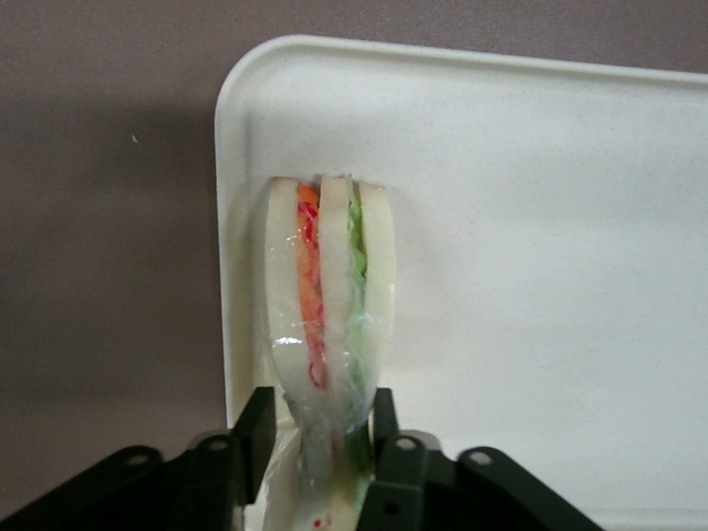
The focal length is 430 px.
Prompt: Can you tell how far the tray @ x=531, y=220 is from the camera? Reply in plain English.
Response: The camera sees the tray @ x=531, y=220 at a depth of 0.197 meters.

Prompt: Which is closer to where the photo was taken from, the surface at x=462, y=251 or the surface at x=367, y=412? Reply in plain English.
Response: Comparing the surface at x=462, y=251 and the surface at x=367, y=412, the smaller distance from the camera belongs to the surface at x=367, y=412.

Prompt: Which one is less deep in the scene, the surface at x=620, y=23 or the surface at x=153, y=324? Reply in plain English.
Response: Between the surface at x=153, y=324 and the surface at x=620, y=23, the nearer to the camera turns out to be the surface at x=620, y=23.

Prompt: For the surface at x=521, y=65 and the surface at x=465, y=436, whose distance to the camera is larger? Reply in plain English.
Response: Of the surface at x=521, y=65 and the surface at x=465, y=436, the camera is farther from the surface at x=465, y=436.

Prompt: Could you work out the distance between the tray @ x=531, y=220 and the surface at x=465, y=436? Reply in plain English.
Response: Taking depth into account, the tray @ x=531, y=220 and the surface at x=465, y=436 are 0.126 meters apart.

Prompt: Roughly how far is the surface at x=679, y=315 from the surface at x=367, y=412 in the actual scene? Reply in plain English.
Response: Taking depth into account, the surface at x=679, y=315 and the surface at x=367, y=412 are 0.184 meters apart.

